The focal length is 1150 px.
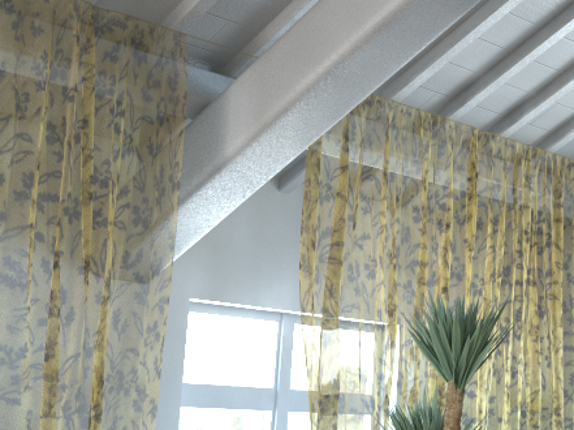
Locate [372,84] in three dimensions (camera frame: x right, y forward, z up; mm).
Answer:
(339, 4532, 516)

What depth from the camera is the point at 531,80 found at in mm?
5864

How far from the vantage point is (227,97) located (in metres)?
4.82

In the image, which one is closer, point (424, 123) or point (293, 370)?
point (293, 370)

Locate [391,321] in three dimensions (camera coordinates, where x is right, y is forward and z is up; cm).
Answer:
(149, 1646, -151)

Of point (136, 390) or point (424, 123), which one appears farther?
point (424, 123)

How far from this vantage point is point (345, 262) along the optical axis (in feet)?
37.9

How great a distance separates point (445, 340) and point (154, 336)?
245 inches

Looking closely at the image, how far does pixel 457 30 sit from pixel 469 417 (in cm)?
773

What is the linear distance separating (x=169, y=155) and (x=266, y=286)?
4.29 meters

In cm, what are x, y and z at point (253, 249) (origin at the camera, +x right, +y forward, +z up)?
(-17, 600, -18)

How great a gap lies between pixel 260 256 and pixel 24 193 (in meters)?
4.35

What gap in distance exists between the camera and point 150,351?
9594mm

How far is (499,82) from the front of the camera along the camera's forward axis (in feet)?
18.7

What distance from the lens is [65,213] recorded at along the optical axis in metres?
9.43

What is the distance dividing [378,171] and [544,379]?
11.1ft

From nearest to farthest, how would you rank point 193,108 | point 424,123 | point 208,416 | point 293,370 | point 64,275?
point 193,108 < point 208,416 < point 293,370 < point 64,275 < point 424,123

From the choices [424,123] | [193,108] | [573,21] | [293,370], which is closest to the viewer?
[193,108]

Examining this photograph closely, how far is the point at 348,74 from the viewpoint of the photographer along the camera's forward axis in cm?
444

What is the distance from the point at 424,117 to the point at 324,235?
1555 millimetres

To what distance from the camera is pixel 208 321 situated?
5.97m

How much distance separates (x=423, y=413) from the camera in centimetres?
415

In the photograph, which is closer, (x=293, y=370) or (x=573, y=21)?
(x=573, y=21)
